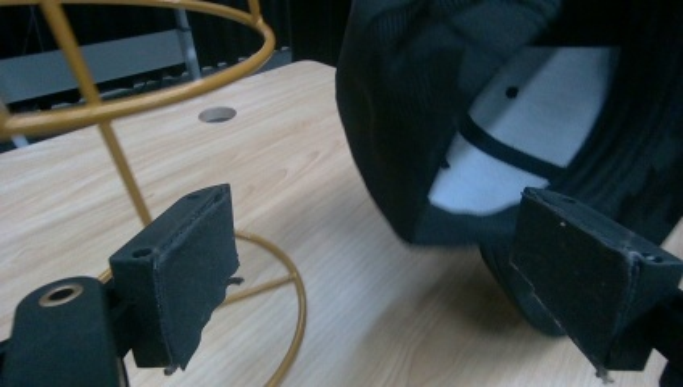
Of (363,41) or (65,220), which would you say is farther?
(65,220)

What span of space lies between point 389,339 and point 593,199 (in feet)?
0.481

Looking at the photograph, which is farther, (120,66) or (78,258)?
(120,66)

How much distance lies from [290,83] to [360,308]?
1.387 ft

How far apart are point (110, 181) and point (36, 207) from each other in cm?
6.2

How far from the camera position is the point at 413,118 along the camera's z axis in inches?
4.85

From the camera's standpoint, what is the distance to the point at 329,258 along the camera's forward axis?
277 mm

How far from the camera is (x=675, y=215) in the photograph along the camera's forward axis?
196 mm

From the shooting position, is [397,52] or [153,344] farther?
[397,52]

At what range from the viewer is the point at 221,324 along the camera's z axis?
230 millimetres

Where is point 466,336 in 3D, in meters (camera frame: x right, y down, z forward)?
(0.083, 0.094, 0.227)

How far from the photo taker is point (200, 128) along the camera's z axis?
43.9 centimetres

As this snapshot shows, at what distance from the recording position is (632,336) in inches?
2.58

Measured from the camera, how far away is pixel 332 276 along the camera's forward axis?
26.3 centimetres

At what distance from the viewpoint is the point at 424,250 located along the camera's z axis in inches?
11.25

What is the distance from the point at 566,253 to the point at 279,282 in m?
0.209

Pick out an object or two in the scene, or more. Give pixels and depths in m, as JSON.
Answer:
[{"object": "cap", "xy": [403, 121], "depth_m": 0.125}, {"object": "stand", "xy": [121, 162], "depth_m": 0.161}]

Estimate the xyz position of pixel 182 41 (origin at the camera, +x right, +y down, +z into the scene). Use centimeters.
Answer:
(-71.2, -68.8, 157.0)
